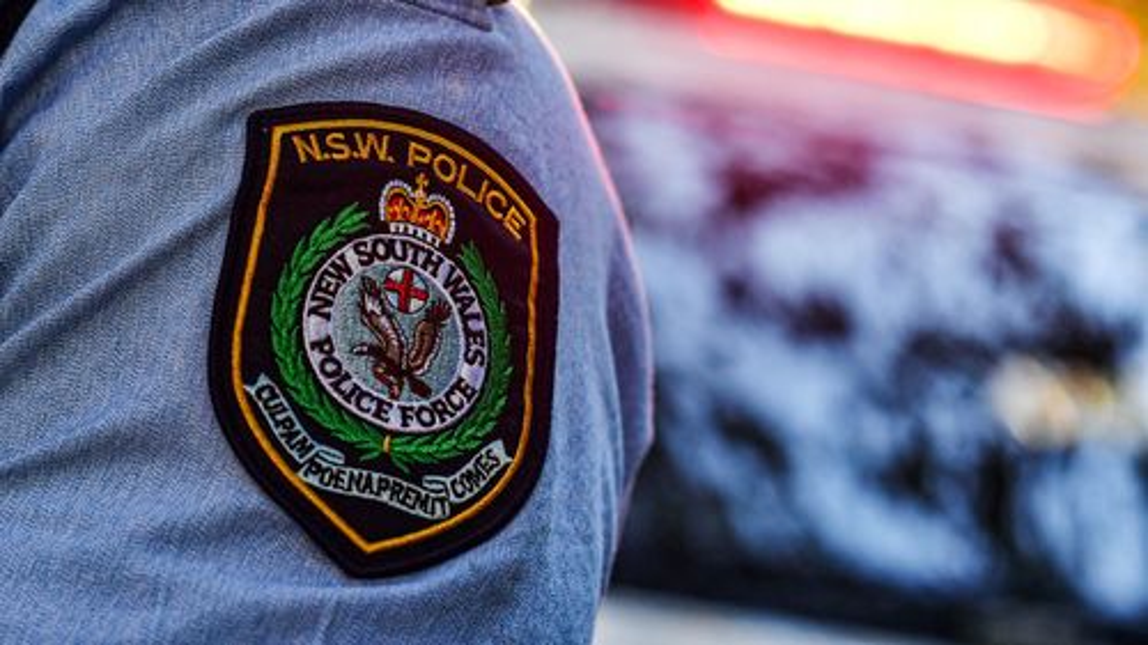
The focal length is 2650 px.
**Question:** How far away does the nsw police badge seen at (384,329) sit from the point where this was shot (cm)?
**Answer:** About 58 cm.

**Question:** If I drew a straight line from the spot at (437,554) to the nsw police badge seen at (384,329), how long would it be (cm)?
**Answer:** I'd say 5 cm.

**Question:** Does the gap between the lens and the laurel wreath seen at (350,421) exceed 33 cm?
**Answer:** Yes

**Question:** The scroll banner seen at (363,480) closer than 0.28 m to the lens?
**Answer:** No

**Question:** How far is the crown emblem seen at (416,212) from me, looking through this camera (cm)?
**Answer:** 59 cm.

